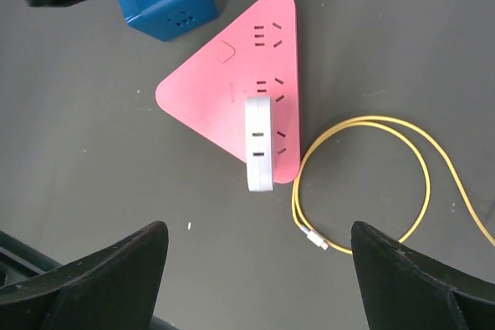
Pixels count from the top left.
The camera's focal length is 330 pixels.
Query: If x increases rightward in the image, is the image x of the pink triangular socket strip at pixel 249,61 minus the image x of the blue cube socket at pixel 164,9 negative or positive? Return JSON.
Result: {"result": "positive"}
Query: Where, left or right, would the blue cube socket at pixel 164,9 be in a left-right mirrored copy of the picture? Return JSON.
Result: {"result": "right"}
